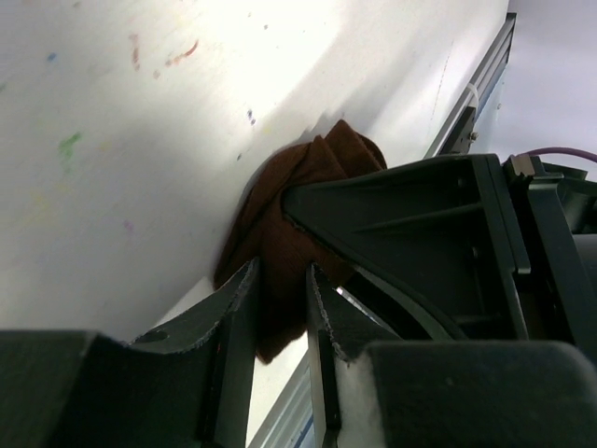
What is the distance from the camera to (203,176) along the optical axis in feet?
0.437

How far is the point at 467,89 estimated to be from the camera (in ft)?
1.396

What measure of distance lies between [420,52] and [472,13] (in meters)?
0.135

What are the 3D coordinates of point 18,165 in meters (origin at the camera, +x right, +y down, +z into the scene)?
(-0.066, -0.014, 0.085)

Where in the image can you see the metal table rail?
[466,104]

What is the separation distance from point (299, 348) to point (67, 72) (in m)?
0.215

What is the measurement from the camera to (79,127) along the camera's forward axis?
0.093 meters

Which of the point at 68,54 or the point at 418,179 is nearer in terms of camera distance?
the point at 68,54

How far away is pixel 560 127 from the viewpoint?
586mm

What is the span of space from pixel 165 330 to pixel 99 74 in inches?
2.65

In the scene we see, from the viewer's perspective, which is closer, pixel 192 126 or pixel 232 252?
pixel 192 126

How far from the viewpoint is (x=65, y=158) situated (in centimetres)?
9.3

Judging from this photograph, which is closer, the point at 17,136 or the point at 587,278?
the point at 17,136

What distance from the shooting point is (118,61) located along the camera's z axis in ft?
0.314

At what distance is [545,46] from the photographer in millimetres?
513

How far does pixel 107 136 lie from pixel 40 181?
0.020 metres

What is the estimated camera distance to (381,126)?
25.1cm

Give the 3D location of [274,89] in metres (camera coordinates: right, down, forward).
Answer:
(-0.009, -0.056, 0.150)
